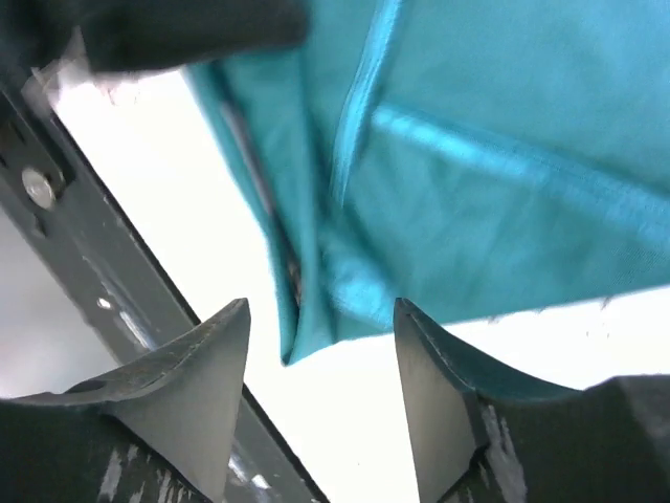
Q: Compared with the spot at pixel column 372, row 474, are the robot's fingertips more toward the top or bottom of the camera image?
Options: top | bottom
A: top
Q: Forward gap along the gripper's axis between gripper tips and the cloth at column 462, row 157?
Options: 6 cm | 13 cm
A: 6 cm
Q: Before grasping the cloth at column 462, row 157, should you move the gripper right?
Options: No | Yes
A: Yes
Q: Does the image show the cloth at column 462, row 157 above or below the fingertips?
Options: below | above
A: above
